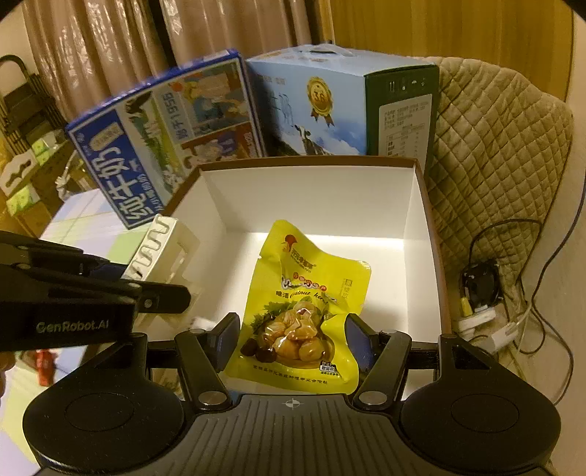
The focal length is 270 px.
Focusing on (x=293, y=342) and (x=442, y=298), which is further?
(x=442, y=298)

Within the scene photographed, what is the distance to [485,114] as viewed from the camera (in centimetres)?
33.0

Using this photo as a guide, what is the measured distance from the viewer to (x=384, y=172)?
0.26 metres

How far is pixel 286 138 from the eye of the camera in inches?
15.57

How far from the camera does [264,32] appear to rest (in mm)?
958

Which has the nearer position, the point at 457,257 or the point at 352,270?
the point at 352,270

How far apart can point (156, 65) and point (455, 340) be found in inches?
60.50

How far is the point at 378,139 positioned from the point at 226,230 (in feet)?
0.78

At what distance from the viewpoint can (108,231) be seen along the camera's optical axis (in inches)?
17.81

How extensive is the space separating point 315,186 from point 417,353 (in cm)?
23.8

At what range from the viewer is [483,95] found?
0.31 m

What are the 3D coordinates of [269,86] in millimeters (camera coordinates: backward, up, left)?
(-345, 243, 32)

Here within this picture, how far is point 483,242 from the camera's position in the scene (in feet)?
1.68

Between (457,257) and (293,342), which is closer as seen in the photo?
(293,342)

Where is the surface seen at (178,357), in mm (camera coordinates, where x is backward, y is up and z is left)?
(-77, -33, 36)

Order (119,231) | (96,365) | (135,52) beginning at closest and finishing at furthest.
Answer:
(96,365) → (119,231) → (135,52)

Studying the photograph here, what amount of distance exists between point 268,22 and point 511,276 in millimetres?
1327

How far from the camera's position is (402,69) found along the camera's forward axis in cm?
21.0

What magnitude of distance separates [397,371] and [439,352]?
20mm

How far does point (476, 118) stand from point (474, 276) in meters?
0.38

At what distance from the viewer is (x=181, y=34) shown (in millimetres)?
916

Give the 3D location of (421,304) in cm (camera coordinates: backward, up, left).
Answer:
(-20.9, -4.2, -10.8)

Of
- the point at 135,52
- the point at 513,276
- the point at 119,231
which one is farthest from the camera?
the point at 135,52
